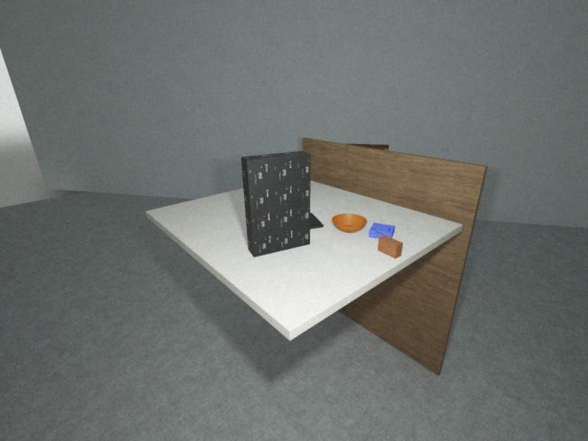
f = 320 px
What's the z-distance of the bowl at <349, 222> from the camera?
1204 millimetres
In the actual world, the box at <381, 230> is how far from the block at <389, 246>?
132 millimetres
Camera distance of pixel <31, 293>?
2238 millimetres
